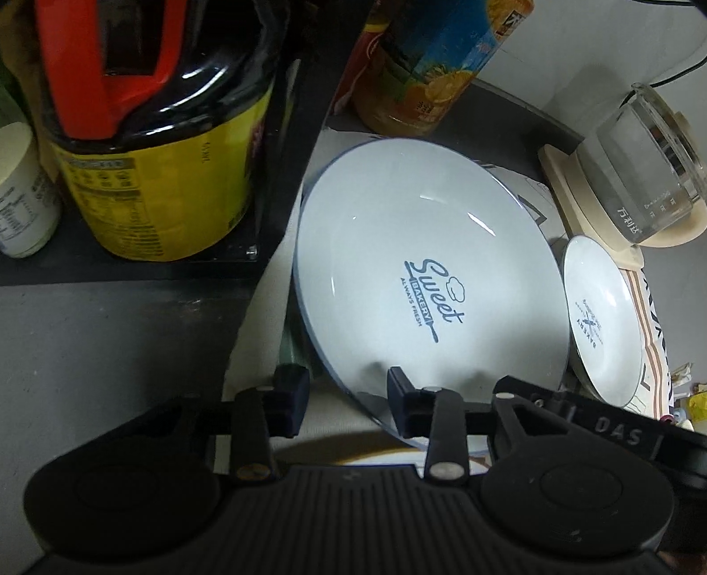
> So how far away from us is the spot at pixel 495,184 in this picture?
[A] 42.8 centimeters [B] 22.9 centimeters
B
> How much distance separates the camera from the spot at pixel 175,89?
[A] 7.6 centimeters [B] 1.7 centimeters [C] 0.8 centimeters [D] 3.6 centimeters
A
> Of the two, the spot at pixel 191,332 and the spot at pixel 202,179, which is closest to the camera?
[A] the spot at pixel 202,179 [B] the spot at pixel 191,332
A
